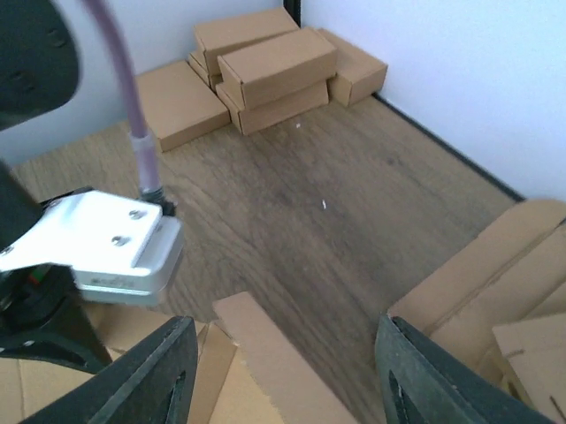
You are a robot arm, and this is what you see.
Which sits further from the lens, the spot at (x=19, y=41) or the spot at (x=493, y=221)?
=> spot at (x=493, y=221)
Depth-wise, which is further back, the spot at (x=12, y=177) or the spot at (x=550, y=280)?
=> spot at (x=550, y=280)
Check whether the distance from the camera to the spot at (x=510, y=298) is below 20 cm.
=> no
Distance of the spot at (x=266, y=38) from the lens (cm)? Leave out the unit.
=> 62.0
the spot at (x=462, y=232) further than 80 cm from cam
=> no
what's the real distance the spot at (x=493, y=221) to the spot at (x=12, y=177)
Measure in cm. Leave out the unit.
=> 55.1
